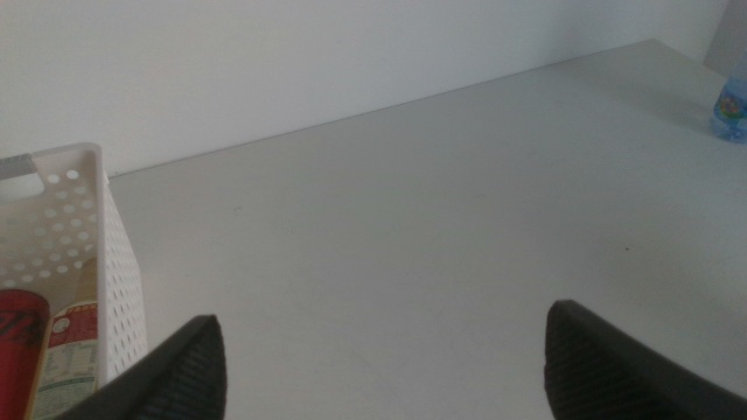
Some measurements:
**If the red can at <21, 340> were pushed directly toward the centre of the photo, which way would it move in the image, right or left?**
right

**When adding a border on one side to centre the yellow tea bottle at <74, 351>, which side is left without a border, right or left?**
right

